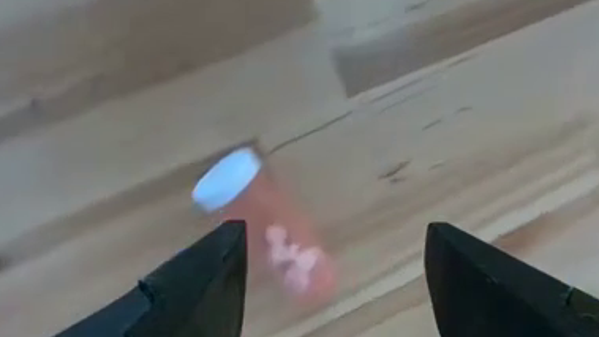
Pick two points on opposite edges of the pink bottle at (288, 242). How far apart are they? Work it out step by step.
Real span: about 7.8 cm
Edges: (213, 165), (334, 289)
Span in the image = sqrt((334 - 213)^2 + (289 - 165)^2) = 173 px
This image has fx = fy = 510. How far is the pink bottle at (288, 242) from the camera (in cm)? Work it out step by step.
Distance from the camera = focal length * real span / span in the image = 510 * 7.8 / 173 = 23.0 cm
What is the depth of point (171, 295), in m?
0.07
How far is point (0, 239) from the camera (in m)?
0.19
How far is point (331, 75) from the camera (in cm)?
21.4
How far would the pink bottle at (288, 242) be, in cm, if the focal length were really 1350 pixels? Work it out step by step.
Distance from the camera = focal length * real span / span in the image = 1350 * 7.8 / 173 = 60.9 cm
